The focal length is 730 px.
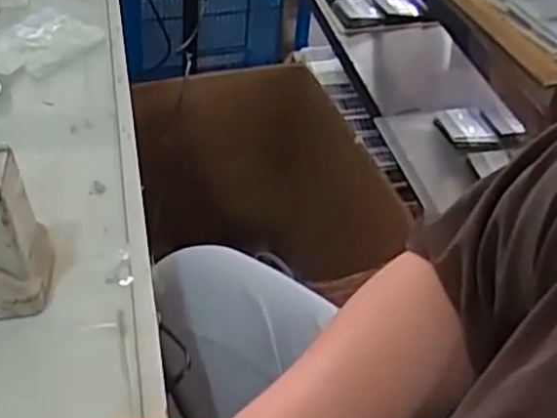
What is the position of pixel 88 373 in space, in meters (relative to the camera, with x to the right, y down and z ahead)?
(-0.117, 0.101, 0.440)

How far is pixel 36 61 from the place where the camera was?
656 millimetres

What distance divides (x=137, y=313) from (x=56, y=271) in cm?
6.2

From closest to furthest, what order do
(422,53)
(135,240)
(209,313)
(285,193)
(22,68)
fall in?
(135,240), (209,313), (22,68), (285,193), (422,53)

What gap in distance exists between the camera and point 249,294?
59.4cm

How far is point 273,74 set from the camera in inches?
44.26

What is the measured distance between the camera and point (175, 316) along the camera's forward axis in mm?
573

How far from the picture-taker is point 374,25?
1475mm

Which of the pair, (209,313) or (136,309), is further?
(209,313)

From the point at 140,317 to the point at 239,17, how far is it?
152.8 cm

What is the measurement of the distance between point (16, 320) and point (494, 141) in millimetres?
933

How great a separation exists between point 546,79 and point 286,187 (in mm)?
522

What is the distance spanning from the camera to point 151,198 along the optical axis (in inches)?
47.50

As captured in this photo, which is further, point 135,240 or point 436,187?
point 436,187

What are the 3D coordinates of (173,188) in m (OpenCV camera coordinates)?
(-0.177, -0.033, 1.206)

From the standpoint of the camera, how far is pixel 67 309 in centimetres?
46.7

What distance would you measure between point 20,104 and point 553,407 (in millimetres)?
485

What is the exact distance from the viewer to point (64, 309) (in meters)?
0.47

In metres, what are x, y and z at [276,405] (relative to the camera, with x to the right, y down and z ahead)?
(-0.002, 0.101, 0.385)

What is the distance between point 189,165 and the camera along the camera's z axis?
1.19 metres

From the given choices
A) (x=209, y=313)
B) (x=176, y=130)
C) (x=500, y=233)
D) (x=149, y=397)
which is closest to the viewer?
(x=500, y=233)

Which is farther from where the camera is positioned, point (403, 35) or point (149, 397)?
point (403, 35)

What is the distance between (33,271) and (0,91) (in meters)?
0.22
